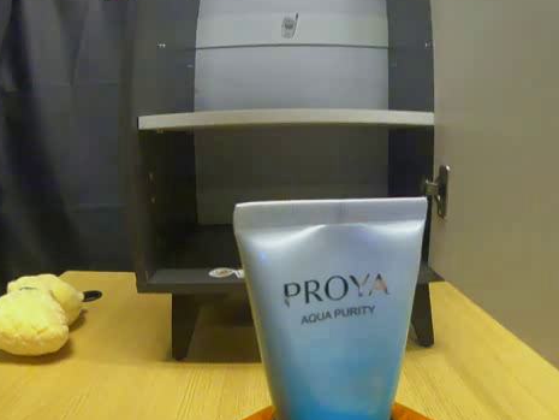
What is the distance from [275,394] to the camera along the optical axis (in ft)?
0.323

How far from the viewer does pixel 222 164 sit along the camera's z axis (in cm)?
65.3

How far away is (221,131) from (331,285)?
59.2cm

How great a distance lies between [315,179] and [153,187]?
0.935 ft

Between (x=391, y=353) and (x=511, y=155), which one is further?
(x=511, y=155)

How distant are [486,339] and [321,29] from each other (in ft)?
2.066

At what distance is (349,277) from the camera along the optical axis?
88 mm

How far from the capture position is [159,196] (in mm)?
477

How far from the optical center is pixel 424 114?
15.70 inches

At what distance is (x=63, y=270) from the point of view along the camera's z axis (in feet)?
2.956

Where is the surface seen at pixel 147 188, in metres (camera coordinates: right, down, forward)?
(-0.153, -0.030, 0.437)

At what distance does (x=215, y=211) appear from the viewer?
2.188 feet

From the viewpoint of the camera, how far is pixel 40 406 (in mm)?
325

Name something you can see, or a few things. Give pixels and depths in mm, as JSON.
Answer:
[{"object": "dark cabinet", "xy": [281, 78], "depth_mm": 642}, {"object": "yellow plush toy", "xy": [31, 315], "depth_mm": 416}, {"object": "silver-to-blue cosmetic tube", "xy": [329, 331], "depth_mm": 89}, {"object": "wooden table", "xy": [89, 415], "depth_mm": 324}]

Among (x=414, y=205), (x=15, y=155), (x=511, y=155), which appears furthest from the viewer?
(x=15, y=155)

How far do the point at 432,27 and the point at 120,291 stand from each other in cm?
70.8

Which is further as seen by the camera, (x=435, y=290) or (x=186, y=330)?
(x=435, y=290)

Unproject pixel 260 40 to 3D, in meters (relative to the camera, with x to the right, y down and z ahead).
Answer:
(-0.043, -0.339, 0.632)
